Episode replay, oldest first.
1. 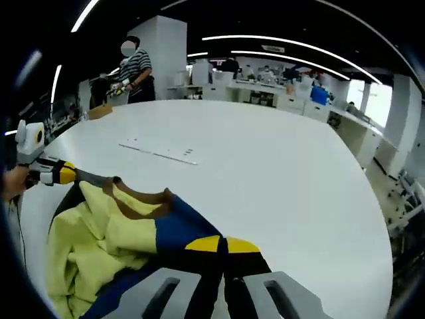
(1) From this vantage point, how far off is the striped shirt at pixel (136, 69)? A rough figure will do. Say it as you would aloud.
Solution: One hundred two centimetres.
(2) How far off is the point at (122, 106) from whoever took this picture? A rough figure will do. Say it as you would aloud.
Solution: One hundred three centimetres.
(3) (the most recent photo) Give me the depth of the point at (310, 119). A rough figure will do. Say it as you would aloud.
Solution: Fifty-eight centimetres.
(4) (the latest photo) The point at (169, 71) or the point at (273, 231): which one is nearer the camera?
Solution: The point at (273, 231).
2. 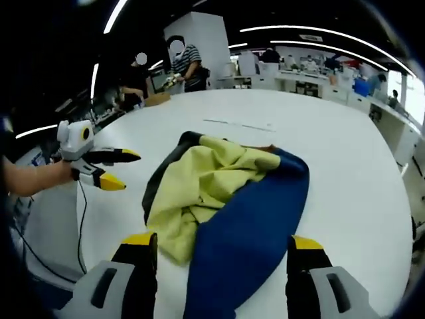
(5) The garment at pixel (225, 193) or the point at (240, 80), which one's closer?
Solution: The garment at pixel (225, 193).
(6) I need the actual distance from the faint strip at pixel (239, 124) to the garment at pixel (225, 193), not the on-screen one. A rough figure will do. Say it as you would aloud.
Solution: Thirty centimetres.
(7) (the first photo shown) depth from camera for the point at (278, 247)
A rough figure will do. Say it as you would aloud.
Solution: Fourteen centimetres.
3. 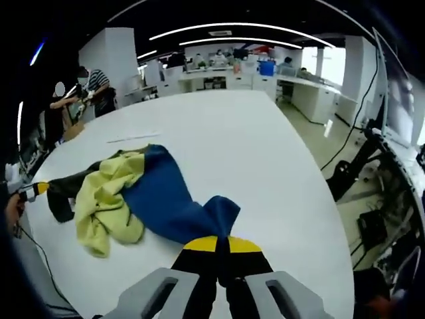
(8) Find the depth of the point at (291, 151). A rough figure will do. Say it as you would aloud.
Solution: Thirty-three centimetres.
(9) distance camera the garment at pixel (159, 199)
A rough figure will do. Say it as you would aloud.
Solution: Twenty-three centimetres.
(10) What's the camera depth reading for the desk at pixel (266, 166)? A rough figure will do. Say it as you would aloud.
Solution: Twenty-nine centimetres.
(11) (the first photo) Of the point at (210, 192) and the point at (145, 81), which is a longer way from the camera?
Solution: The point at (145, 81).
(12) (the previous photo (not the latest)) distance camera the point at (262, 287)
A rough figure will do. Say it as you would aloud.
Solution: Twelve centimetres.
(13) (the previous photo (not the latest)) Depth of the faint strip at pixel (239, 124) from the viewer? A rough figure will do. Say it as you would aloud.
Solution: Forty-three centimetres.
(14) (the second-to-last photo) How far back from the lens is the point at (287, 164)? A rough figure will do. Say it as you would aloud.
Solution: Twenty-two centimetres.
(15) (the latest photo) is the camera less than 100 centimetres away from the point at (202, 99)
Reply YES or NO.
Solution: YES.
